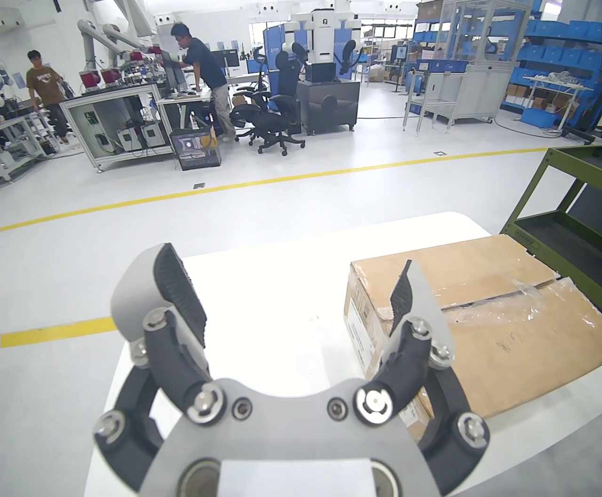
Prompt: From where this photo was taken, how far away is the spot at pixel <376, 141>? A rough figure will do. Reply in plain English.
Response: In camera coordinates, the spot at pixel <376, 141> has a depth of 327 cm.

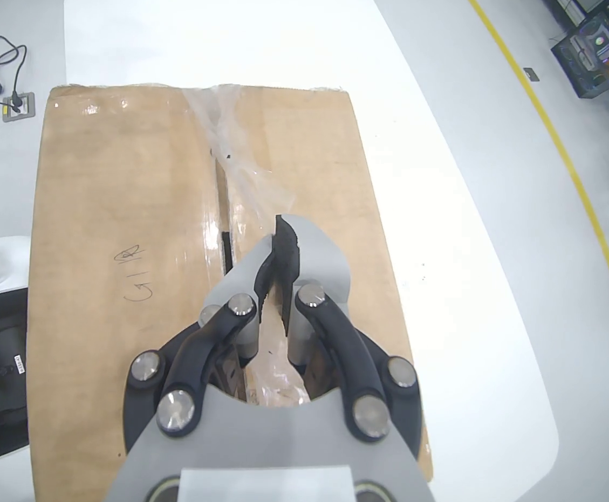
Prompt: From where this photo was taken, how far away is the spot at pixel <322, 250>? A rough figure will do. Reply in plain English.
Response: In camera coordinates, the spot at pixel <322, 250> has a depth of 10 cm.

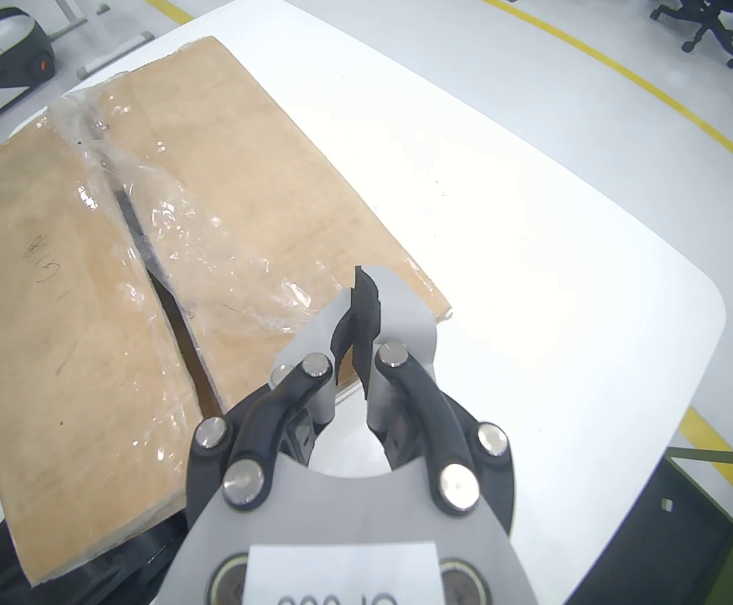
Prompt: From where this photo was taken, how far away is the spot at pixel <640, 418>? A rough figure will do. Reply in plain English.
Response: In camera coordinates, the spot at pixel <640, 418> has a depth of 29 cm.

